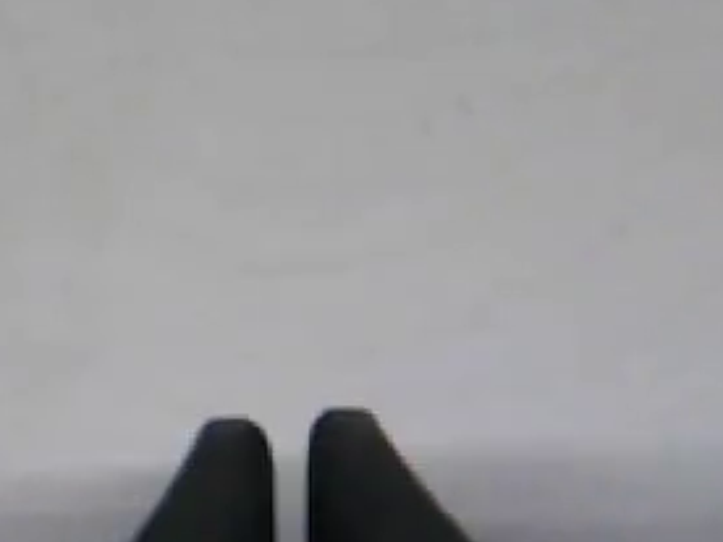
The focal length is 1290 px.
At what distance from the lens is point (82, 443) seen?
0.165 metres

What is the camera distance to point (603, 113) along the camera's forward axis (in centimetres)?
17.2

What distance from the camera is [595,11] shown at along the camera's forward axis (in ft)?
0.570

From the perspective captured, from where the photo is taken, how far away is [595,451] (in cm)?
16.6

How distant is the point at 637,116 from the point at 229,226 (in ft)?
0.180

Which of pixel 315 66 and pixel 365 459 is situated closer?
pixel 365 459

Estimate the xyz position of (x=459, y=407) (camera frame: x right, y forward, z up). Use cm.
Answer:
(1.2, 16.6, -1.7)

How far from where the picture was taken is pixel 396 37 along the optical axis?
17.3 centimetres

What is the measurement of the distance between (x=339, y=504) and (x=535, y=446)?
72mm

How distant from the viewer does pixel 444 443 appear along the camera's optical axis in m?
0.166

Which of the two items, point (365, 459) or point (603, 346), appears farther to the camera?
point (603, 346)

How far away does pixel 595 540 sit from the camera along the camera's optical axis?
0.164 metres

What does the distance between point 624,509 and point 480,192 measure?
4.3cm

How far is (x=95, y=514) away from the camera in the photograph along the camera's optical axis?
0.536 ft

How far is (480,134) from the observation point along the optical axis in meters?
0.171

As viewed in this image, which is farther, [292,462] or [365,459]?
[292,462]

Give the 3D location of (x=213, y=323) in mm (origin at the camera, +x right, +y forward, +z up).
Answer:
(-19, 167, -7)

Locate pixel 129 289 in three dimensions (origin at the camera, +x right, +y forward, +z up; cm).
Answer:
(-3.0, 16.7, -0.2)

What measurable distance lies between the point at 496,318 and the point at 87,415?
54mm

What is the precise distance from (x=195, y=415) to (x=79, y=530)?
0.067 ft
